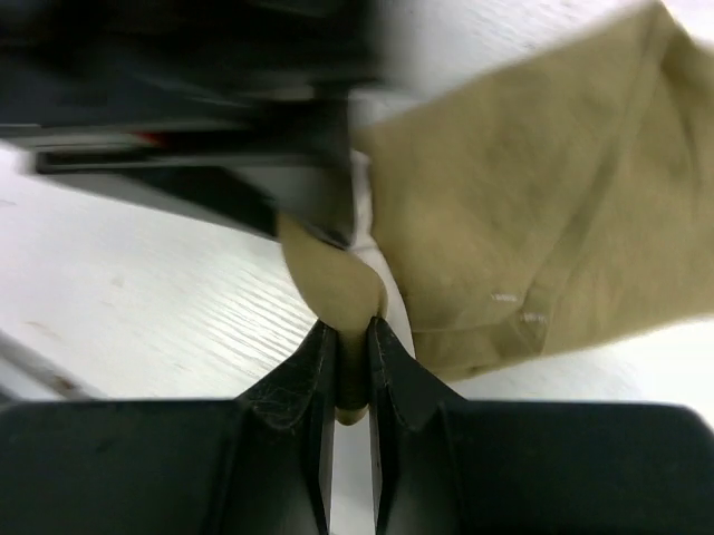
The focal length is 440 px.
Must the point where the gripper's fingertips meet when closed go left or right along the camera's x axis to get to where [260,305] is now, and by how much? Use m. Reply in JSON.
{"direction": "left", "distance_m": 0.032}

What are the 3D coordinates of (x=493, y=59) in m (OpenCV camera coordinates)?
(0.050, -0.075, 0.158)

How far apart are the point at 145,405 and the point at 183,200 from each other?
77mm

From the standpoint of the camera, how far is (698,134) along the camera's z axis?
13.9 centimetres

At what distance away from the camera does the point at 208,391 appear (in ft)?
0.543

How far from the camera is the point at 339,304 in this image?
0.436ft

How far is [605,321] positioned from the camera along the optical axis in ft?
0.469

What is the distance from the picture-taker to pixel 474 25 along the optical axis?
0.159 m

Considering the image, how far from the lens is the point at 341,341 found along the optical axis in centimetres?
13.1

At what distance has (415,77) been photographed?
16.0 centimetres

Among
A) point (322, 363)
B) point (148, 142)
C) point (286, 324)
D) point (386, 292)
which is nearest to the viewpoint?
point (148, 142)

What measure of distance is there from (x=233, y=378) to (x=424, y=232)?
3.50 inches

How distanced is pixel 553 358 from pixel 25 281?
0.205 metres

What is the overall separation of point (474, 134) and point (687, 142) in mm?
67

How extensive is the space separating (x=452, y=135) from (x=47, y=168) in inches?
4.56

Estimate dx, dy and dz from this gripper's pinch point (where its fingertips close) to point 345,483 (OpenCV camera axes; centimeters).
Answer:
(-0.1, 6.1, 1.0)

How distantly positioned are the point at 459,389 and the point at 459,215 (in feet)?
0.203

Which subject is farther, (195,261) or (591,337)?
(195,261)

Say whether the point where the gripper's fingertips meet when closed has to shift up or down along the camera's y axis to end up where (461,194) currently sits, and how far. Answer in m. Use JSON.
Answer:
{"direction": "up", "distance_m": 0.042}

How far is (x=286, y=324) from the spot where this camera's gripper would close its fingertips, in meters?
0.027

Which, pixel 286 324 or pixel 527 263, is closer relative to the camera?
pixel 527 263

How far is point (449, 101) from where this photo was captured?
6.05 inches

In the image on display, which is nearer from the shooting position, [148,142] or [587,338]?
[148,142]

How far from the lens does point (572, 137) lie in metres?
0.143

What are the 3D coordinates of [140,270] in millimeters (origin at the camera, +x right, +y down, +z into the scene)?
(-83, 2, 169)

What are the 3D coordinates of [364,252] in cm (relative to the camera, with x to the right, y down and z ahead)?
(0.3, -0.4, 14.3)

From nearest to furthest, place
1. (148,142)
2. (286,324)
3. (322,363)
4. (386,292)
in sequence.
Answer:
(148,142) < (322,363) < (386,292) < (286,324)
